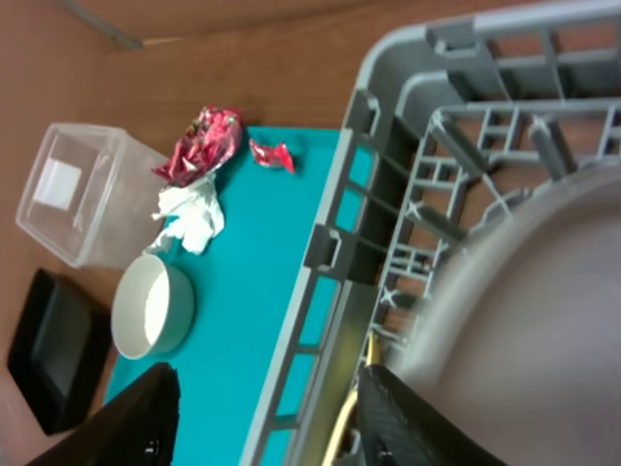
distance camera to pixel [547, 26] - 22.8 cm
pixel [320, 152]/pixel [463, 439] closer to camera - pixel [463, 439]
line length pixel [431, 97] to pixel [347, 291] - 15.1 cm
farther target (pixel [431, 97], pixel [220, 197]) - pixel [220, 197]
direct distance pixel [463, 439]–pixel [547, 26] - 23.6 cm
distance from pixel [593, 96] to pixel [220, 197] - 36.3 cm
